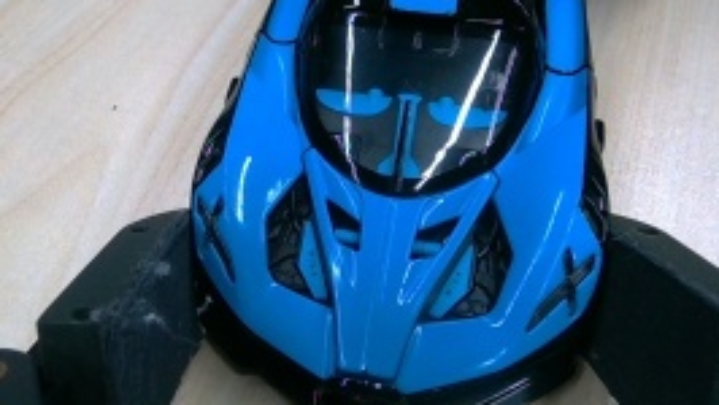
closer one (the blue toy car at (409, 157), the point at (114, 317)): the point at (114, 317)
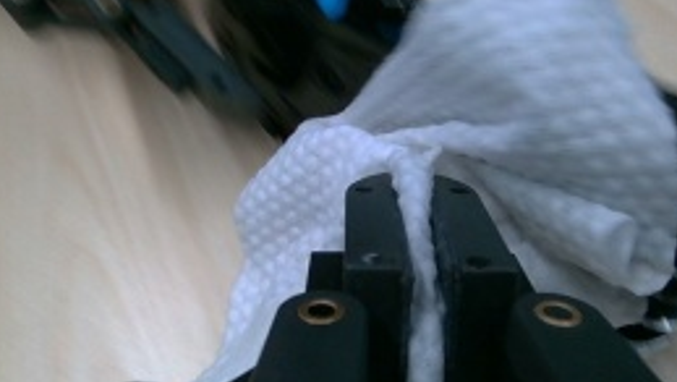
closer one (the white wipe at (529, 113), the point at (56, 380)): the white wipe at (529, 113)
